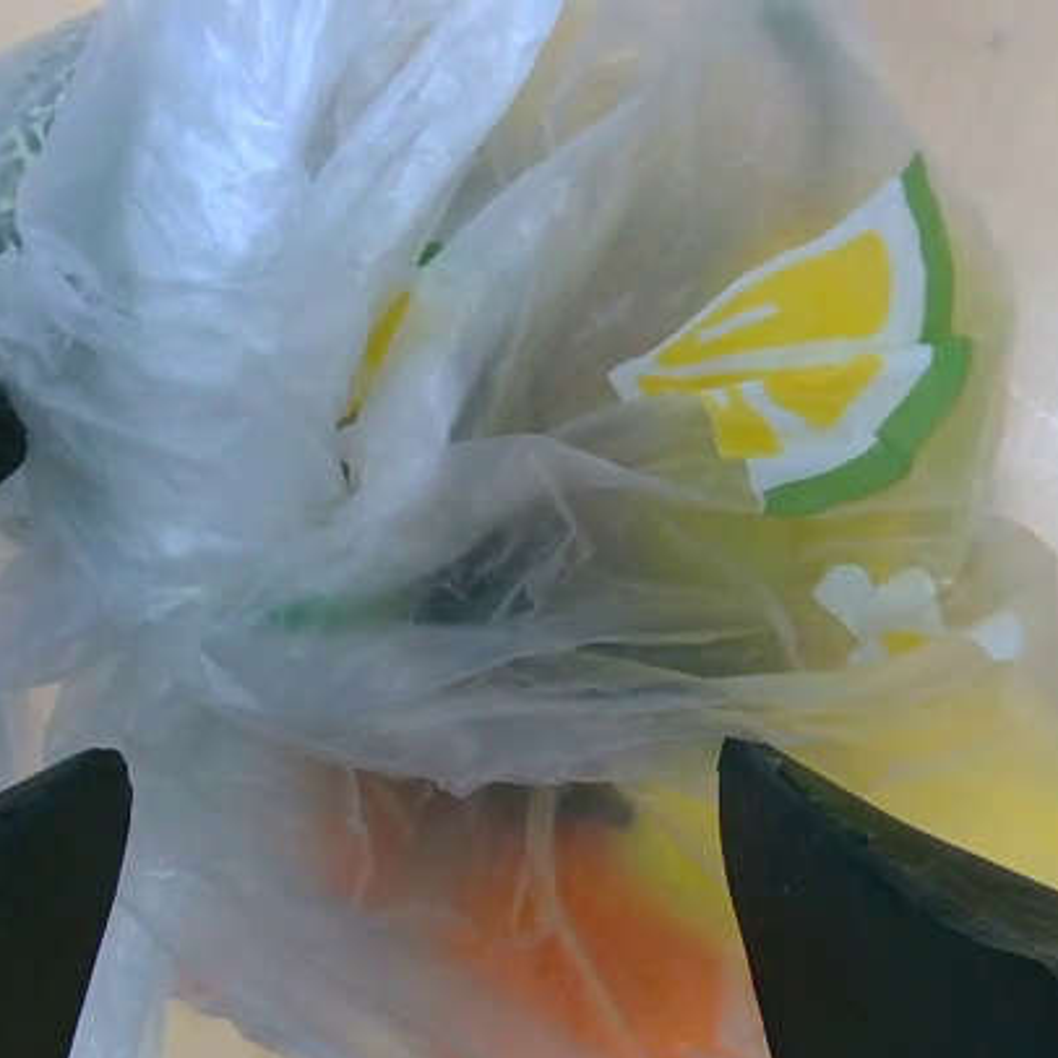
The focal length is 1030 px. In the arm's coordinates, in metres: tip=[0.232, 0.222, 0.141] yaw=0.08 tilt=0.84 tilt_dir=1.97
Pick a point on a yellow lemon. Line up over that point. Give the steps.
Yellow lemon: at (973, 783)
Where the gripper would land: (419, 766)
Gap right in the picture ≈ 0.083 m
Gap up in the picture ≈ -0.016 m
Picture right, in the arm's axes = (cos(yaw), sin(yaw)) = (cos(0.08), sin(0.08)) = (0.997, 0.080)
Picture up, in the arm's axes = (-sin(yaw), cos(yaw)) = (-0.080, 0.997)
Move = gap right × picture right + gap up × picture up = 0.083 × (0.997, 0.080) + (-0.016) × (-0.080, 0.997) = (0.084, -0.009) m
Goal = tip + move = (0.232, 0.222) + (0.084, -0.009) = (0.316, 0.213) m
Distance to move = √(0.084² + (-0.009)²) = 0.084 m
Lined up already (within 0.02 m)? 0.084 ≥ 0.02, so no
